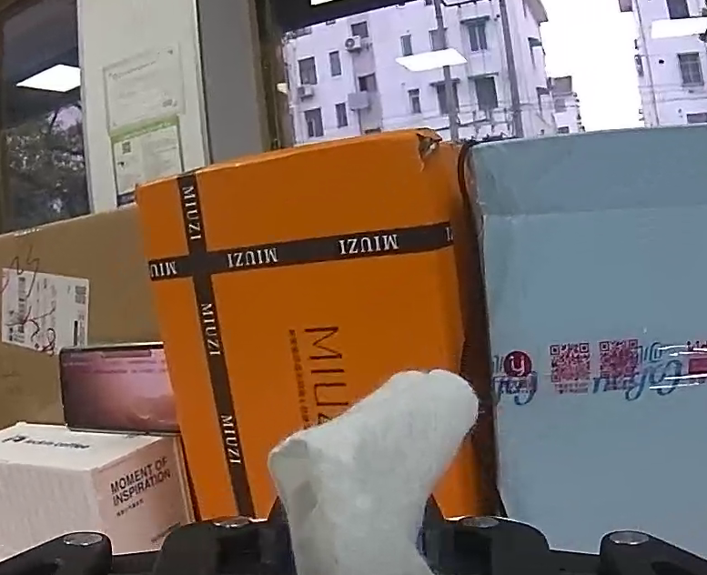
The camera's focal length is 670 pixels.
the camera and the surface at <617, 12> more than 5 ft apart? Answer yes or no. Answer: Yes
What depth does the camera see the surface at <540, 82> at? Answer: Looks like 11.6 ft.
I'd like the distance from the camera to the surface at <132, 35>. Answer: I'd say 6.6 ft.
Are the camera and the surface at <669, 562> separated by more than 0.43 ft? Answer yes or no. Answer: No
